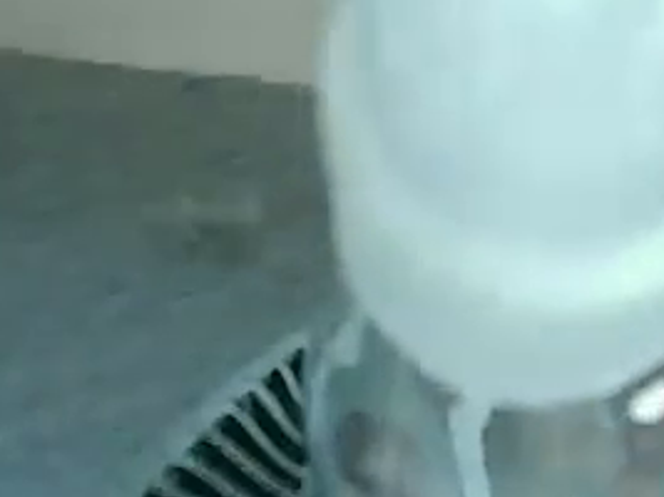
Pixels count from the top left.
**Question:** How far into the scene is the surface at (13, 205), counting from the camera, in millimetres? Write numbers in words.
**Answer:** Four hundred ninety-five millimetres

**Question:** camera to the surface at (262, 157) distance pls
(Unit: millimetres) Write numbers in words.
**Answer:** Five hundred two millimetres

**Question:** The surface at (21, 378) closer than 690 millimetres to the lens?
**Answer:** Yep

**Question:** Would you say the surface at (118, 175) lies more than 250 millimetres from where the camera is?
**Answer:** Yep

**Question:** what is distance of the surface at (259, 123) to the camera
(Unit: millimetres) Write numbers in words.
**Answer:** Five hundred twenty-three millimetres

